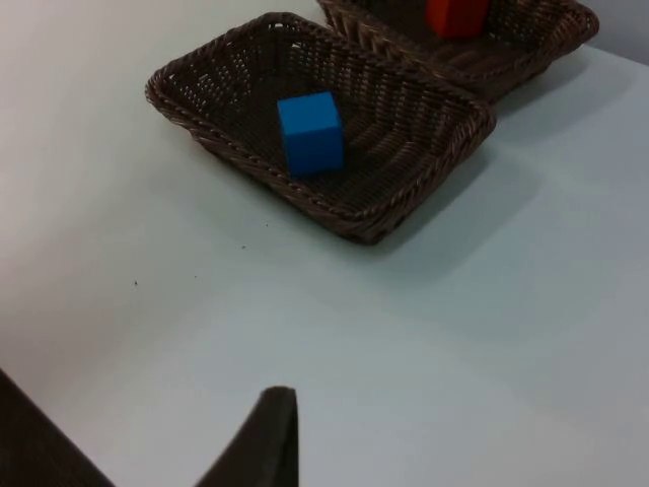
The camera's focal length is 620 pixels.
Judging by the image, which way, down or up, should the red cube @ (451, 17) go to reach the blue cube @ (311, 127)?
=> down
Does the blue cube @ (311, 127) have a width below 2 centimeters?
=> no
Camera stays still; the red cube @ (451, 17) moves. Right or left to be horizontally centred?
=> left
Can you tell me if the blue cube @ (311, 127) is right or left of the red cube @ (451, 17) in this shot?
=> left
